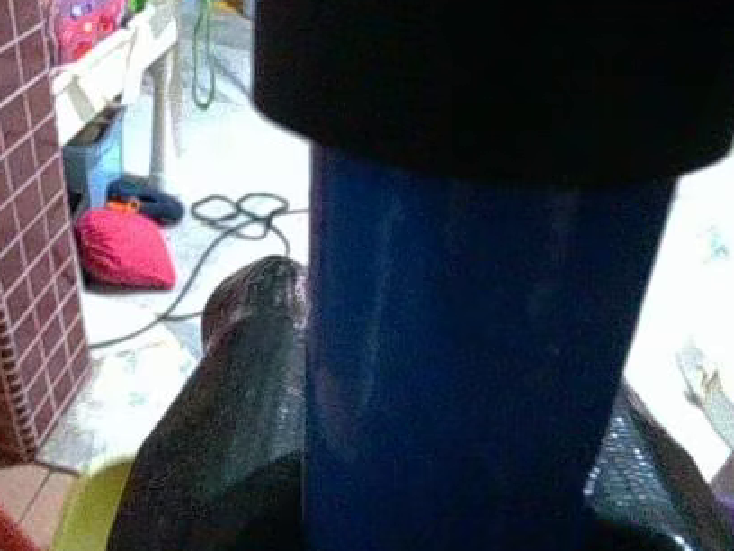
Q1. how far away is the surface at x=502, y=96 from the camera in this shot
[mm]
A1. 51 mm

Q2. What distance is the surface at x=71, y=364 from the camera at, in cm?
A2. 96.9 cm

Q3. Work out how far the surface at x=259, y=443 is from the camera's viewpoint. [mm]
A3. 60 mm

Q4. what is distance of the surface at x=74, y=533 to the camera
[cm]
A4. 59.1 cm

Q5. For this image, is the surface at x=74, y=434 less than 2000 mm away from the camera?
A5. yes

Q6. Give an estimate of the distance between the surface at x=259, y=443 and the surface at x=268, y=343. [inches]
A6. 0.6 in

